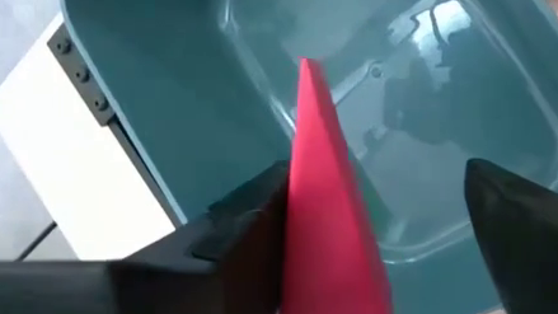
The left/right displacement of the red block at (314, 168) relative to the tool tip is 16 millimeters left.
The teal tray at (123, 28) lies roughly 127 millimeters from the fingertips.
Measured in the wrist cam image, the red block at (314, 168)'s vertical distance from the end effector's aim line is 13 millimeters up.
